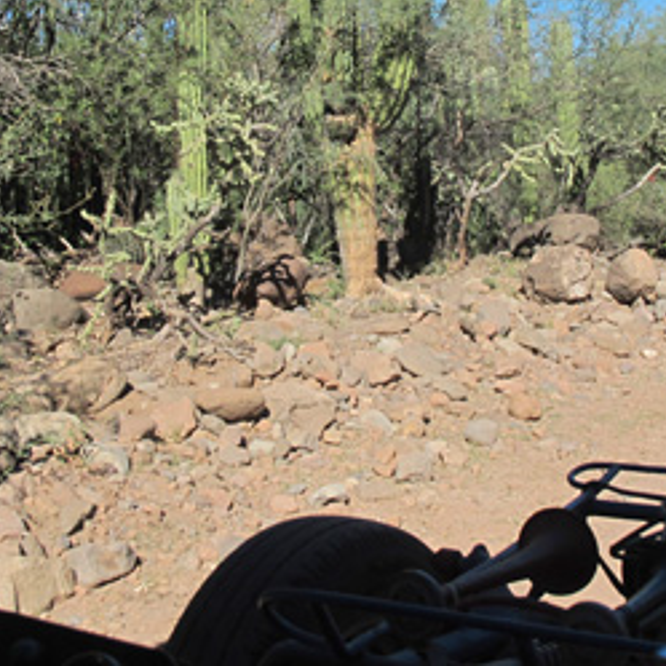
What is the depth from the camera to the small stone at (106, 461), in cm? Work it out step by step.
Edges: (83, 456), (130, 460)
True size across the view ≈ 30.4 cm
Apparent size = √((130 − 83)² + (460 − 456)²) = 47 px
Focal length ≈ 1080 px
Distance = focal length × true size ÷ apparent size = 1080 × 30.4 ÷ 47 = 698.6 cm
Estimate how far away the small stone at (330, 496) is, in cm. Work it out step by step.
Edges: (309, 498), (349, 493)
True size across the view ≈ 26.0 cm
Apparent size = √((349 − 309)² + (498 − 493)²) = 40 px
Distance = focal length × true size ÷ apparent size = 1080 × 26.0 ÷ 40 = 702.0 cm
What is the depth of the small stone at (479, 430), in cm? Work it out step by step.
Edges: (463, 432), (499, 432)
True size across the view ≈ 28.3 cm
Apparent size = 499 − 463 = 36 px
Distance = focal length × true size ÷ apparent size = 1080 × 28.3 ÷ 36 = 849.0 cm
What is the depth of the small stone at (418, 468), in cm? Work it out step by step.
Edges: (396, 465), (436, 465)
True size across the view ≈ 28.6 cm
Apparent size = 436 − 396 = 40 px
Distance = focal length × true size ÷ apparent size = 1080 × 28.6 ÷ 40 = 772.2 cm
